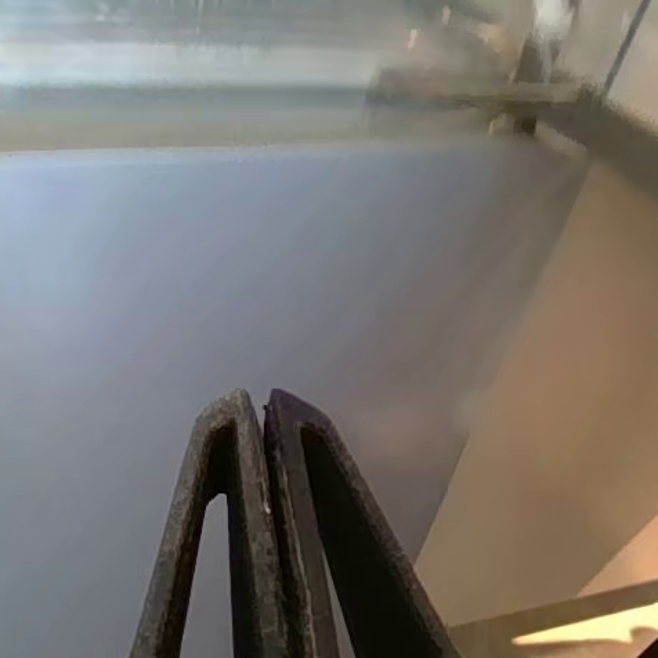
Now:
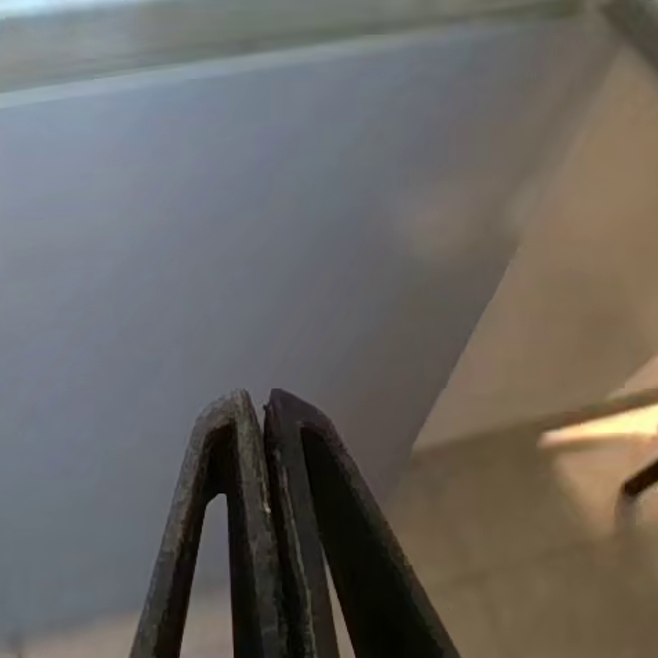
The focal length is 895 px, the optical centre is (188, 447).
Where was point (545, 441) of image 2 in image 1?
[517, 644]
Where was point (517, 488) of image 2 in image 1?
out of view
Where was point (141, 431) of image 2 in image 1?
[101, 577]
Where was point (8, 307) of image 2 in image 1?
out of view
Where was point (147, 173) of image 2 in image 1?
[124, 263]
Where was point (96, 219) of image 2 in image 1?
[68, 310]
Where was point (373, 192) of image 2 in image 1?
[349, 312]
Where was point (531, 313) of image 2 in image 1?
[499, 488]
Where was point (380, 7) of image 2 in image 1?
[354, 125]
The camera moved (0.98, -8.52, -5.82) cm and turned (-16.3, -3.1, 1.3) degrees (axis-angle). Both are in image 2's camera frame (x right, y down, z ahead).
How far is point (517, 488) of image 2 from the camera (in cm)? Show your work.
In image 1: out of view, so can't triangulate
Depth ≈ 125.3 cm
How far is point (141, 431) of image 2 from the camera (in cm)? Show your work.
In image 1: (101, 577)
Lens distortion: small
With the camera's turn undone = (101, 577) rotated by (16.3, 3.1, -1.3) degrees = (150, 322)
Shift in y = 322 - 431 = -109 px
Pixels from centre = 322 - 447 = -125 px
Depth = (focal length · move down - pixels from centre · move ahead) / shift = (895 · (-8.52) - (-125) · (-5.82)) / (-109) = (-7625.4 - 727.5) / (-109) = -8352.9 / (-109) = 76.6 cm
